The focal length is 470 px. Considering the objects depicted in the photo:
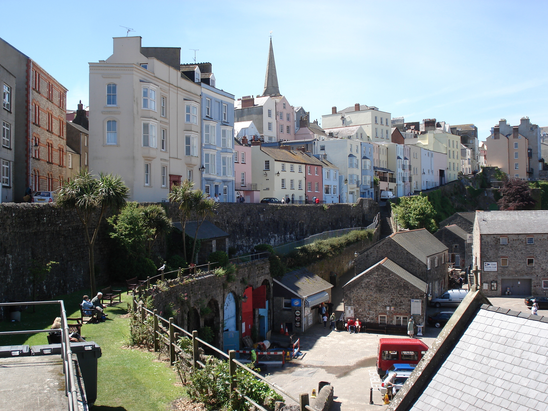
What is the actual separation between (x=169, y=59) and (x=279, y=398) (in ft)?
114

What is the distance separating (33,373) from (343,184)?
5992 centimetres

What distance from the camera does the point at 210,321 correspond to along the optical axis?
24.6 m

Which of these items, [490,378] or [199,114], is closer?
[490,378]

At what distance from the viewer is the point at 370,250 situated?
3556cm

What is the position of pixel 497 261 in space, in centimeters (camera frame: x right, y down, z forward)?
(1922, 482, 4047)

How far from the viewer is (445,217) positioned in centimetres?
7062

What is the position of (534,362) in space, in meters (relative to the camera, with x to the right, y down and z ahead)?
(4.23, 2.54, 7.62)

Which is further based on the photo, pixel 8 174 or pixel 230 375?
pixel 8 174

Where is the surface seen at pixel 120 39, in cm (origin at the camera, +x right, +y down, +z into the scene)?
(-1106, -1197, 3378)

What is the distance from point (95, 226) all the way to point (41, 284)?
476 cm

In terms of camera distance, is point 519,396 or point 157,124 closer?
point 519,396

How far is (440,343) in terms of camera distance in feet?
29.1

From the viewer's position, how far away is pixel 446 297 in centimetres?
3622

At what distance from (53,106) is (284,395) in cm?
2917

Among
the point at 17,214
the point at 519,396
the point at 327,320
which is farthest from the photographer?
the point at 327,320

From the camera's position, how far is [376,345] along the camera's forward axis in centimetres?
2777

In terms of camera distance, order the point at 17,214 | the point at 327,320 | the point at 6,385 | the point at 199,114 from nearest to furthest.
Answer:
the point at 6,385, the point at 17,214, the point at 327,320, the point at 199,114

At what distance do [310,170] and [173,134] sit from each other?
24.8m

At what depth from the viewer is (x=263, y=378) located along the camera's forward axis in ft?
22.9

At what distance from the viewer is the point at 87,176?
61.8 feet

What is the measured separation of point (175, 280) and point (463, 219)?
43.3 meters

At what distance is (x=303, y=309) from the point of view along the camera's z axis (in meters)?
30.9
